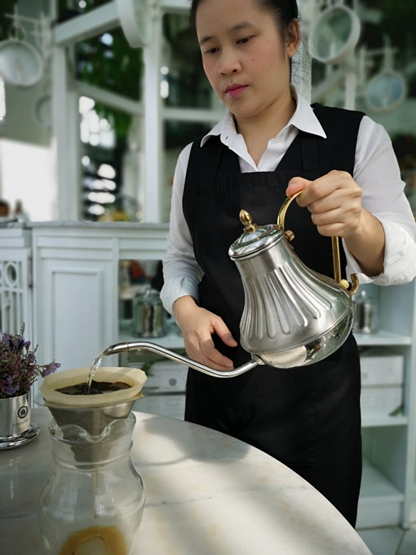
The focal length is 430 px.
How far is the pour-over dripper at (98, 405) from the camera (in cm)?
43.5
